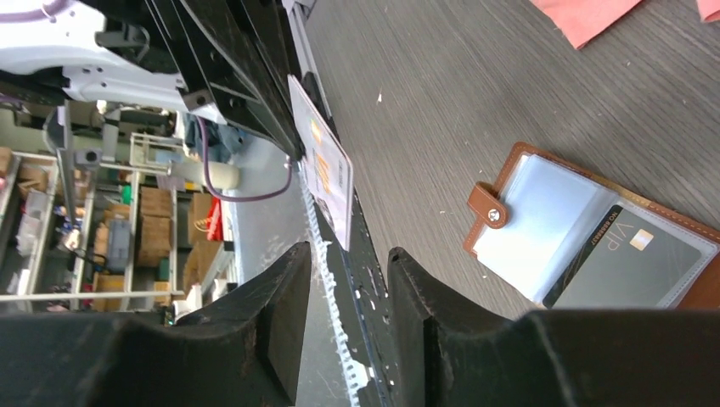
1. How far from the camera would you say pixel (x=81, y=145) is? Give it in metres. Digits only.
0.865
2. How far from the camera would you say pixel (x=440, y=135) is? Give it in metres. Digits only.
0.382
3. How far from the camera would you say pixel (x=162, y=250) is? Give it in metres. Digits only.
3.787
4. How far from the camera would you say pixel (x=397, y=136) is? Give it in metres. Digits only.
0.441
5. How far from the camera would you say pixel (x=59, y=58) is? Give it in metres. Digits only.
0.356
